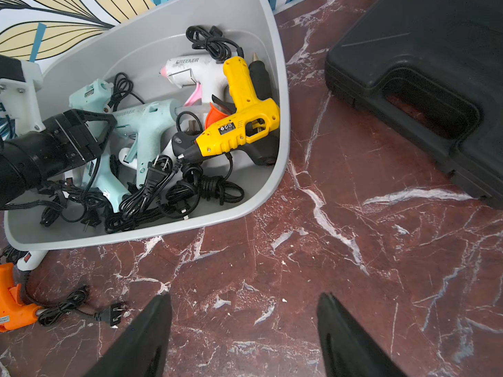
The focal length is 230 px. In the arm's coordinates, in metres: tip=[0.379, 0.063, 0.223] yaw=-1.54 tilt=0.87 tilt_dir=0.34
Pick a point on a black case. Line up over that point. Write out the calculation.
Black case: at (461, 47)
Spot straight below the gripper: (301, 279)
Gap right in the picture: about 0.176 m
Gap up in the picture: about 0.200 m
Picture right, in the arm's axes = (cos(yaw), sin(yaw)) = (cos(-1.54), sin(-1.54)) = (0.031, -1.000)
Picture up, in the arm's axes = (-sin(yaw), cos(yaw)) = (1.000, 0.031)
Move = gap right * picture right + gap up * picture up = 0.176 * (0.031, -1.000) + 0.200 * (1.000, 0.031) = (0.205, -0.170) m
Target = tip + move = (0.379, 0.063) + (0.205, -0.170) = (0.584, -0.107) m
Length of the move = sqrt(0.205^2 + (-0.170)^2) = 0.266 m
Already lined up (within 0.02 m)? 0.266 >= 0.02, so no
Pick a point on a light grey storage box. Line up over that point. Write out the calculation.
Light grey storage box: at (228, 3)
Spot straight below the gripper: (301, 279)
Gap right in the picture: about -0.069 m
Gap up in the picture: about 0.361 m
Picture right, in the arm's axes = (cos(yaw), sin(yaw)) = (cos(-1.54), sin(-1.54)) = (0.031, -1.000)
Picture up, in the arm's axes = (-sin(yaw), cos(yaw)) = (1.000, 0.031)
Move = gap right * picture right + gap up * picture up = -0.069 * (0.031, -1.000) + 0.361 * (1.000, 0.031) = (0.359, 0.080) m
Target = tip + move = (0.379, 0.063) + (0.359, 0.080) = (0.738, 0.143) m
Length of the move = sqrt(0.359^2 + 0.080^2) = 0.368 m
Already lined up (within 0.02 m)? 0.368 >= 0.02, so no
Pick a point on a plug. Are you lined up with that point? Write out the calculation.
Plug: at (111, 315)
Spot straight below the gripper: (301, 279)
Gap right in the picture: about -0.277 m
Gap up in the picture: about -0.052 m
Picture right, in the arm's axes = (cos(yaw), sin(yaw)) = (cos(-1.54), sin(-1.54)) = (0.031, -1.000)
Picture up, in the arm's axes = (-sin(yaw), cos(yaw)) = (1.000, 0.031)
Move = gap right * picture right + gap up * picture up = -0.277 * (0.031, -1.000) + (-0.052) * (1.000, 0.031) = (-0.061, 0.275) m
Target = tip + move = (0.379, 0.063) + (-0.061, 0.275) = (0.318, 0.338) m
Length of the move = sqrt((-0.061)^2 + 0.275^2) = 0.282 m
Lined up (within 0.02 m)? 0.282 >= 0.02, so no
